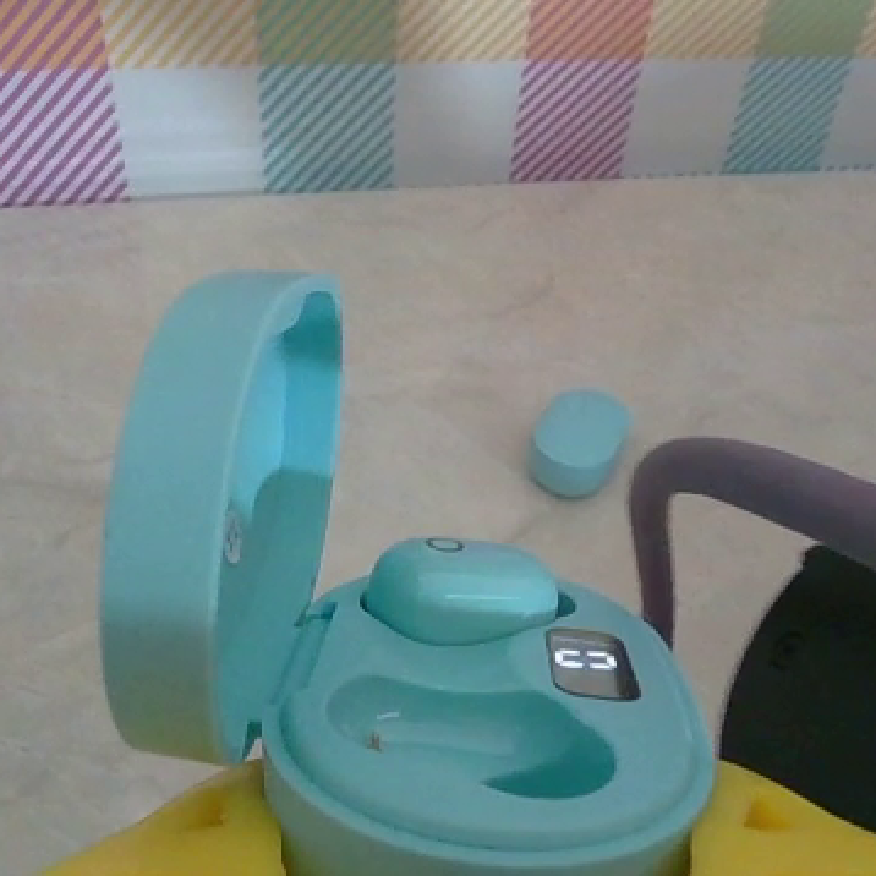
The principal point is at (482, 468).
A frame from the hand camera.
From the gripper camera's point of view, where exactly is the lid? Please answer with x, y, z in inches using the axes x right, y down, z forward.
-0.7, 0.0, 2.5

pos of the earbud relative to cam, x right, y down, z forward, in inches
-0.2, 0.5, 3.9

